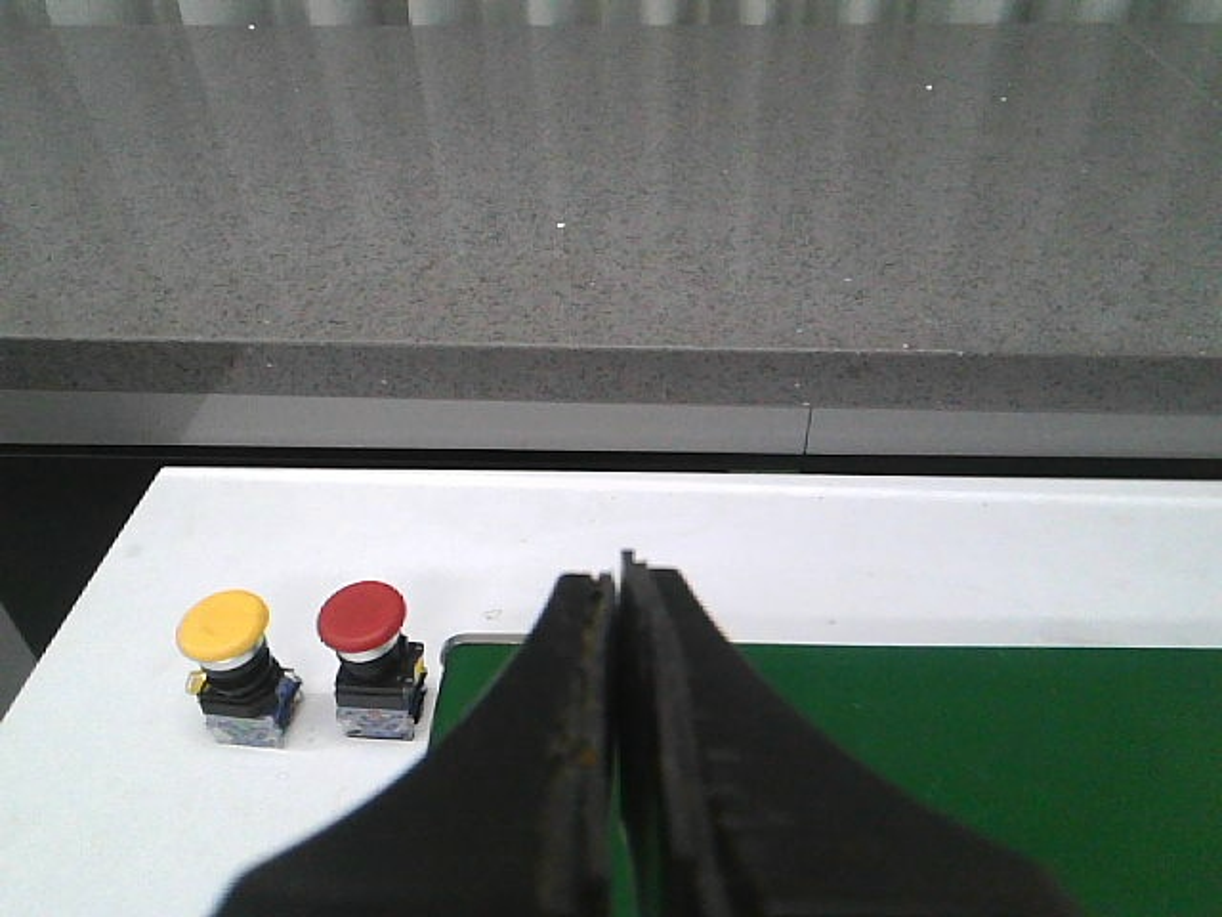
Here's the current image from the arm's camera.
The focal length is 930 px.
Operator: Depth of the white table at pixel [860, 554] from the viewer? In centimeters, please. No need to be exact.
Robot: ~54 centimeters.
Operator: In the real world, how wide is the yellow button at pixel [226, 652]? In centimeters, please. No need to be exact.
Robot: ~4 centimeters.
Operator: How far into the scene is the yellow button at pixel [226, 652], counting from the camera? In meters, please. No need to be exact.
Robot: ~0.41 meters.
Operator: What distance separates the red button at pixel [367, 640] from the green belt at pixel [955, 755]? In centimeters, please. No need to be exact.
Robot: ~24 centimeters.
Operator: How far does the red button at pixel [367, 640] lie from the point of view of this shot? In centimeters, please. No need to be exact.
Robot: ~41 centimeters.
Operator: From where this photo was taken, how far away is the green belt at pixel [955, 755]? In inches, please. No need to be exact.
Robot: ~14 inches.
